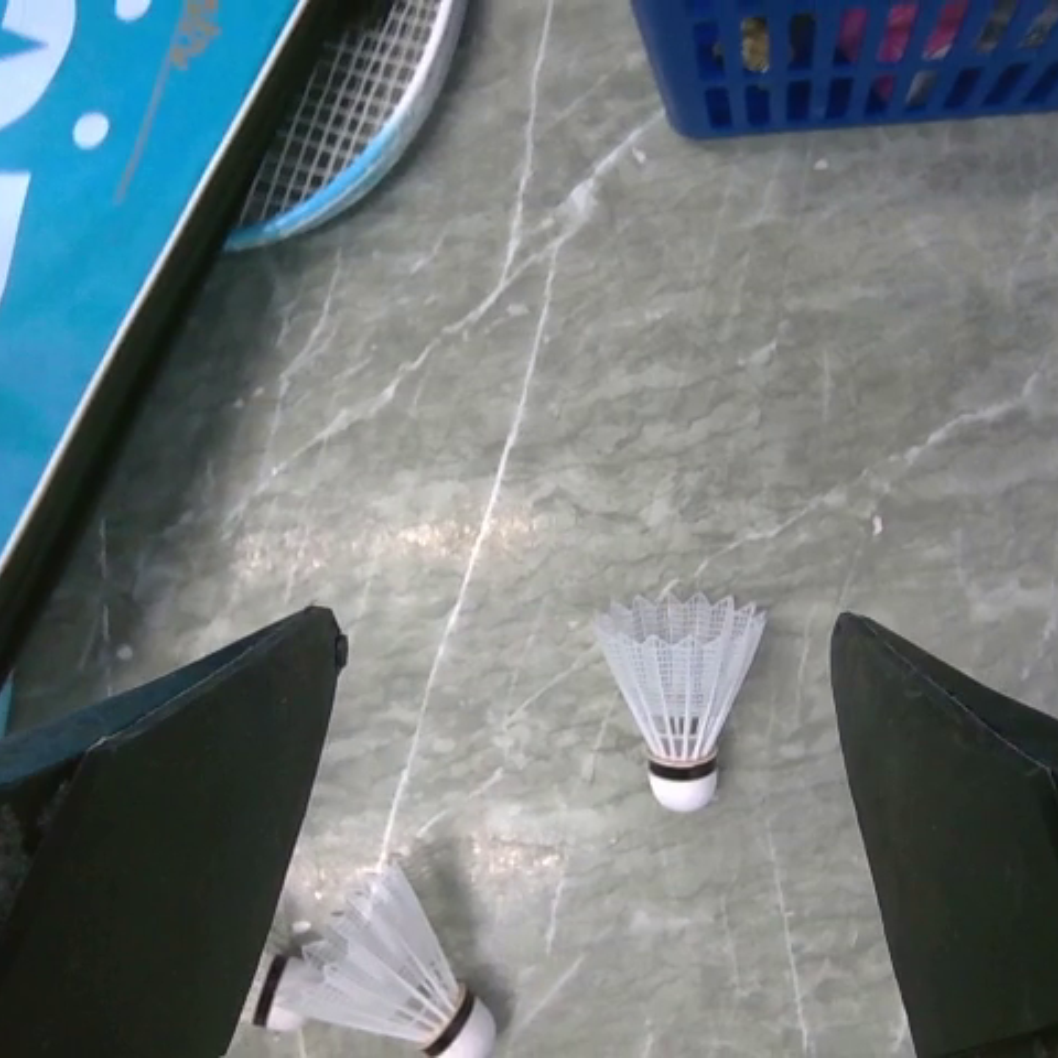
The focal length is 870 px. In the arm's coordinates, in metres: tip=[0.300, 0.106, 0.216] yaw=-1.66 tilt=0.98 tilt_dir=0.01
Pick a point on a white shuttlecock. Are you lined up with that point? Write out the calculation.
White shuttlecock: at (677, 655)
Spot straight below the gripper: (676, 617)
Offset right in the picture ≈ 0.001 m
Offset up in the picture ≈ -0.015 m
Picture right, in the arm's axes = (cos(yaw), sin(yaw)) = (cos(-1.66), sin(-1.66)) = (-0.089, -0.996)
Picture up, in the arm's axes = (-sin(yaw), cos(yaw)) = (0.996, -0.089)
Move = offset right · picture right + offset up · picture up = 0.001 · (-0.089, -0.996) + (-0.015) · (0.996, -0.089) = (-0.015, 0.000) m
Goal = tip + move = (0.300, 0.106) + (-0.015, 0.000) = (0.285, 0.106) m
Distance to move = √((-0.015)² + 0.000²) = 0.015 m
Lined up (within 0.02 m)? 0.015 < 0.02, so yes
